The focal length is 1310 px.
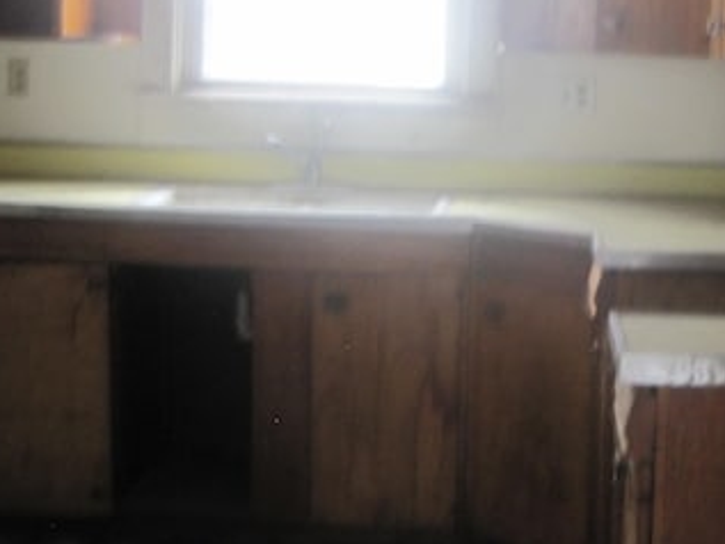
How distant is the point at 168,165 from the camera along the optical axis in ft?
12.2

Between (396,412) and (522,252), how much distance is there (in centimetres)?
50

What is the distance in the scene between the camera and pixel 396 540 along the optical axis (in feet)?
10.6

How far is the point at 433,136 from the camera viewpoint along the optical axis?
362 centimetres

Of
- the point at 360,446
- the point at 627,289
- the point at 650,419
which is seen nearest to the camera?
the point at 650,419

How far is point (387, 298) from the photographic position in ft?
10.2

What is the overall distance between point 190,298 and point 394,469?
34.4 inches

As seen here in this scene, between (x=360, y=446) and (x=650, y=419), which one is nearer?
(x=650, y=419)

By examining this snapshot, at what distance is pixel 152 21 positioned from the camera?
3.68 meters

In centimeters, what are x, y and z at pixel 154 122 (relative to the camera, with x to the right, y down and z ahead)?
(-58, -42, 374)

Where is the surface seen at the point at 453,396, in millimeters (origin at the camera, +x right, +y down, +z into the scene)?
(218, 294, 3133)

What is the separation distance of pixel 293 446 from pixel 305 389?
14 cm

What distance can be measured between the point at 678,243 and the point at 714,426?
102cm

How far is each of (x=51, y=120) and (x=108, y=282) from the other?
763 millimetres

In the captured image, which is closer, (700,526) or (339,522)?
(700,526)

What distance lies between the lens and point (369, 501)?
3200 mm

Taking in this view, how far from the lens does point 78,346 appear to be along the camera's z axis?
3.29 meters

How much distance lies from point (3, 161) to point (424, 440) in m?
1.51

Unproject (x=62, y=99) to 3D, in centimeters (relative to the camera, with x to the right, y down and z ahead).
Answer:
(-85, -49, 379)

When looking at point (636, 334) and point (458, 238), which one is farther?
point (458, 238)

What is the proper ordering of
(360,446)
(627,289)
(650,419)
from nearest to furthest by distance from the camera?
1. (650,419)
2. (627,289)
3. (360,446)

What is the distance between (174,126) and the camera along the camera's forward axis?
373 cm

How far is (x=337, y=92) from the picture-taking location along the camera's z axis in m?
3.66
